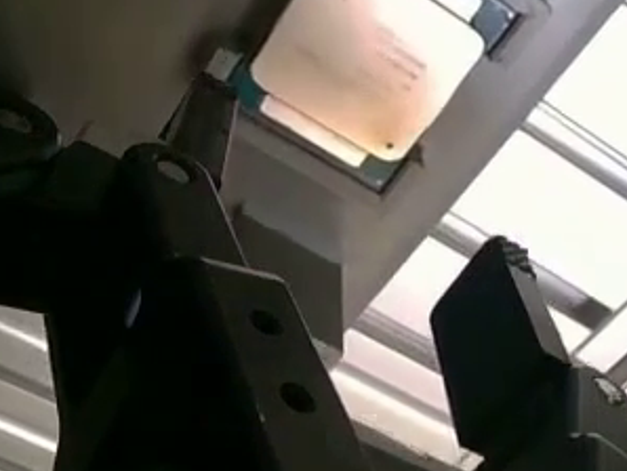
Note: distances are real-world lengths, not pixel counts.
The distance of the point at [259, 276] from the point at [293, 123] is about eleven centimetres.
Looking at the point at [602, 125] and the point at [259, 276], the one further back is the point at [602, 125].
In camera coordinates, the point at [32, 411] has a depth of twenty-seven centimetres.
